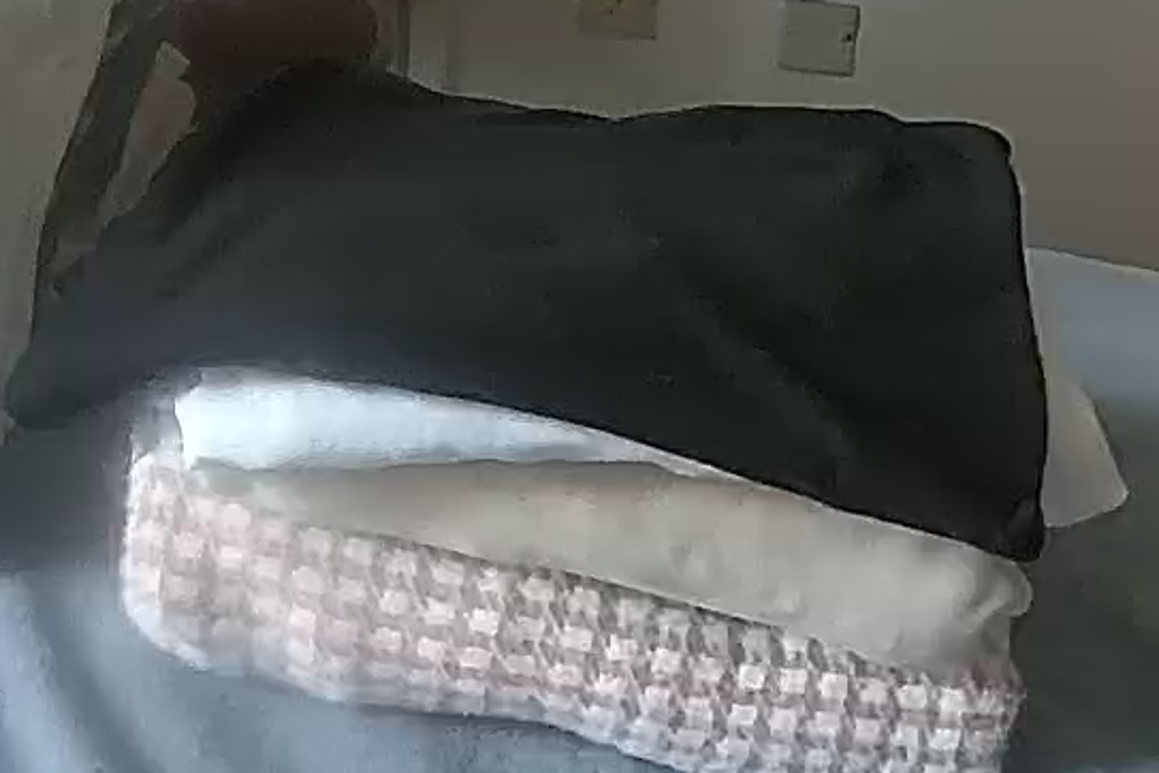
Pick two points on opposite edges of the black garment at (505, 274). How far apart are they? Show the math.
Physical span ≈ 25.0 cm
Edges: (116, 222), (1036, 347)
Span in the image = sqrt((1036 - 116)^2 + (347 - 222)^2) = 928 px
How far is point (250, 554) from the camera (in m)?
0.415
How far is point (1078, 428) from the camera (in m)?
0.377
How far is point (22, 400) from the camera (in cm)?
39.6
